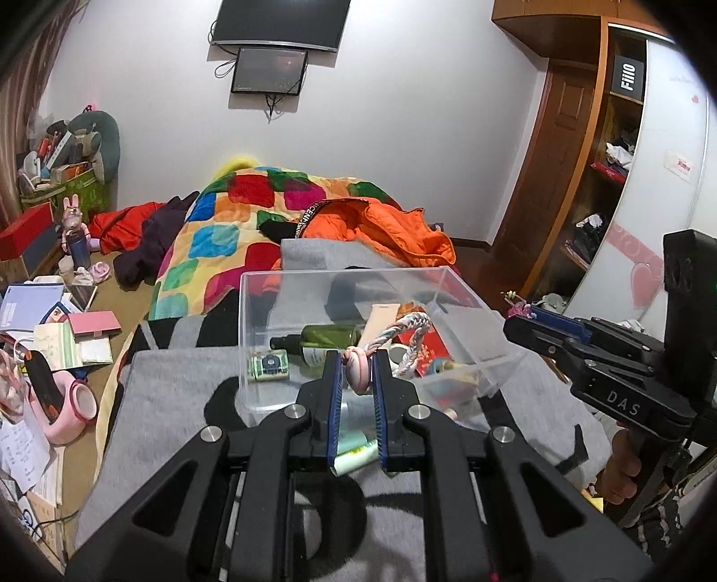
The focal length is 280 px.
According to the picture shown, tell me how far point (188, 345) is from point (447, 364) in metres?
0.281

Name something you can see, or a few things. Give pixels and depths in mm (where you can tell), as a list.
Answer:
- pale green tube (354, 455): 186 mm
- grey blanket (179, 394): 204 mm
- patchwork quilt (233, 233): 645 mm
- wardrobe (596, 179)
- cluttered desk (49, 331)
- clear plastic bin (265, 314)

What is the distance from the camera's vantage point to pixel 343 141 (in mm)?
1564

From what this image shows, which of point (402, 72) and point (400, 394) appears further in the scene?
point (402, 72)

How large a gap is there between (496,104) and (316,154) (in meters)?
1.466

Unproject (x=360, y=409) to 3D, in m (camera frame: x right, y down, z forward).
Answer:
(0.001, 0.088, 0.188)

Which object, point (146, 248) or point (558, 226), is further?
point (558, 226)

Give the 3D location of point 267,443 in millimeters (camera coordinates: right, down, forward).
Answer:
(-24, 41, 61)

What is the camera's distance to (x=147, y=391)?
193 millimetres

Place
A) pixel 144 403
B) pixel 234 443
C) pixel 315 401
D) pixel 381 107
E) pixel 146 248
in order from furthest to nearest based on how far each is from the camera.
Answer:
pixel 381 107 > pixel 146 248 > pixel 144 403 > pixel 315 401 > pixel 234 443

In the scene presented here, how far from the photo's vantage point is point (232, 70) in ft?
3.467

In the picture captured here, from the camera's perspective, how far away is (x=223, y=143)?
1.330 metres

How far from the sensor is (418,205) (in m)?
2.035

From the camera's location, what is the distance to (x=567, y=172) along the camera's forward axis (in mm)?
1483

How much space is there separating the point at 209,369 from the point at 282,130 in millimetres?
1589

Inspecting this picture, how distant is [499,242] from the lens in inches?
90.60

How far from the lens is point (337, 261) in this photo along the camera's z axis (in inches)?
17.28

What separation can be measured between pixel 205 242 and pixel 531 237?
225.8cm
